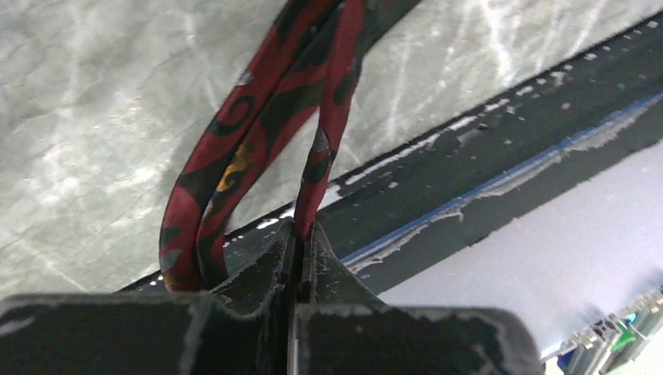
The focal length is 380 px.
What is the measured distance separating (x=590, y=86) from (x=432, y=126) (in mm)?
109

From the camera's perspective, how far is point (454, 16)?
168 mm

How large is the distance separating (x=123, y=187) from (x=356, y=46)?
0.114 metres

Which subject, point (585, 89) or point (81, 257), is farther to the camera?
point (585, 89)

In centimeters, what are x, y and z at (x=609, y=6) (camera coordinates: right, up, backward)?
(14.3, 9.4, -19.8)

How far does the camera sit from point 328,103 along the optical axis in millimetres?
145

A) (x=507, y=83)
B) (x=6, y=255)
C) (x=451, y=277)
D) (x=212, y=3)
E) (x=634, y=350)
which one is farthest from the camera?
(x=634, y=350)

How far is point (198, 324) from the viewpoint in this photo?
0.032m

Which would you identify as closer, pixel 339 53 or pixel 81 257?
pixel 339 53

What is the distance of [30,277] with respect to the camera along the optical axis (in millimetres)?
169

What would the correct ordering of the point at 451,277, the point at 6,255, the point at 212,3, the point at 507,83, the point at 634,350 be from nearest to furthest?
the point at 212,3 < the point at 6,255 < the point at 507,83 < the point at 451,277 < the point at 634,350

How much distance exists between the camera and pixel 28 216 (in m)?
0.151

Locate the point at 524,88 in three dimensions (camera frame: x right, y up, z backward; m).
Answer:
(0.107, 0.055, -0.211)

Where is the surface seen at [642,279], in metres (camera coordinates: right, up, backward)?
(0.418, -0.125, -0.518)

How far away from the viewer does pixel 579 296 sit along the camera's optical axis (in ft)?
1.522

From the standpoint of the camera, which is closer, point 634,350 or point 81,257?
point 81,257

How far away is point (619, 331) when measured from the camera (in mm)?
619

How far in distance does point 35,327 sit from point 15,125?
0.442 feet

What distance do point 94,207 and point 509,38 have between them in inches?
8.23

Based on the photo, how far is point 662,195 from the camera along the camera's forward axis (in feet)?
1.190

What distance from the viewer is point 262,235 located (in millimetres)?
204

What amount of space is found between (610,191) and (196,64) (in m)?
0.338
